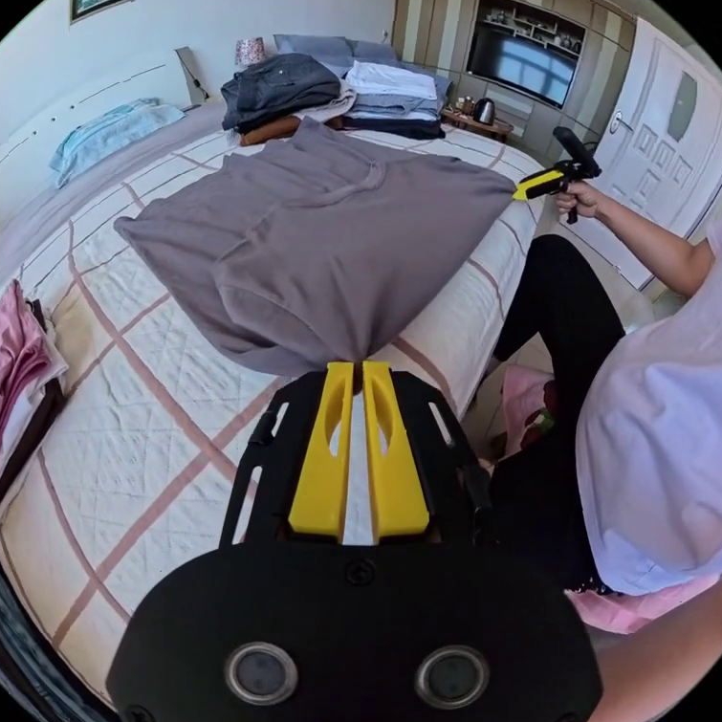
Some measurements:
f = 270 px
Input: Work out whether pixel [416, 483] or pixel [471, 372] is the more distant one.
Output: Pixel [471, 372]
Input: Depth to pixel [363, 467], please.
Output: 22.3cm
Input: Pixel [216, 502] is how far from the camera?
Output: 18.7cm
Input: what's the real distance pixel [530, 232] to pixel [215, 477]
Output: 74.7cm
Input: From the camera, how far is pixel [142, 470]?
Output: 18.5cm
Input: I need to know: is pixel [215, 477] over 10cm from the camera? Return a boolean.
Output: True
